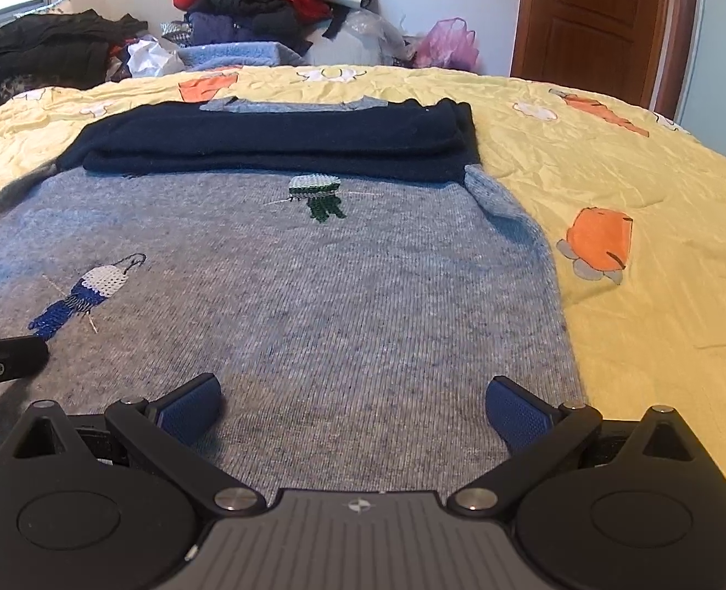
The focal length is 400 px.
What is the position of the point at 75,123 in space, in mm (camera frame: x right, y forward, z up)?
(-387, 415, 228)

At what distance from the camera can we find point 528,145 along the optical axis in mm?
351

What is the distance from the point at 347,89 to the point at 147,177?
0.29 m

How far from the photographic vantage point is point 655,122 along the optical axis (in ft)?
1.67

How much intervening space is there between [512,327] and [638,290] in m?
0.10

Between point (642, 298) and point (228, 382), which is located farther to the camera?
point (642, 298)

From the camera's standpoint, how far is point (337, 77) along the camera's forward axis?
543 millimetres

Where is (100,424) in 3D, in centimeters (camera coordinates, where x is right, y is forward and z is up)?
(-5.8, 7.4, -2.9)

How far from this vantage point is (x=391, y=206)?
9.50 inches

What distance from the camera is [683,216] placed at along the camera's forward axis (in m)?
0.27

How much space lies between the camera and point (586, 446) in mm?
74

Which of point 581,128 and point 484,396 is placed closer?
point 484,396

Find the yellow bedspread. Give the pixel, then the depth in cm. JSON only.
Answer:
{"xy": [665, 224], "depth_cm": 25.2}

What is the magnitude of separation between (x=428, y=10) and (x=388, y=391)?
7.661 ft

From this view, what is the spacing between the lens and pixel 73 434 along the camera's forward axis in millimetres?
63

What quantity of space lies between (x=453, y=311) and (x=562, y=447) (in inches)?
4.21

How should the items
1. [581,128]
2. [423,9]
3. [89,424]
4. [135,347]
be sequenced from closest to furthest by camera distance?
[89,424]
[135,347]
[581,128]
[423,9]

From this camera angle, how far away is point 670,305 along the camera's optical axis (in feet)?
0.61
